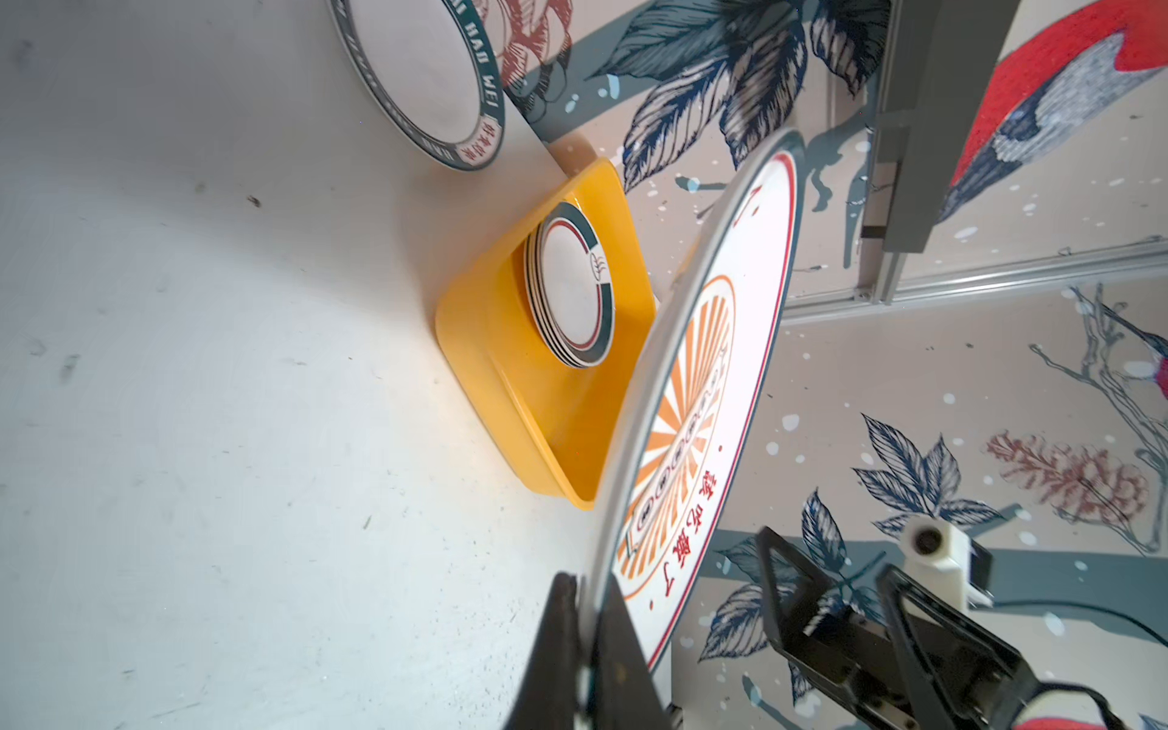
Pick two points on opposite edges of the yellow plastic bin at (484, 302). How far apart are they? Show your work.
Physical size ≈ 31.4 cm
Opposite edges: (501, 451), (594, 162)
Size in pixels = sqrt((594 - 501)^2 + (451 - 162)^2) = 304 px
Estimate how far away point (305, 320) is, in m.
0.247
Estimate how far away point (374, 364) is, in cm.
28.5
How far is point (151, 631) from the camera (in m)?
0.179
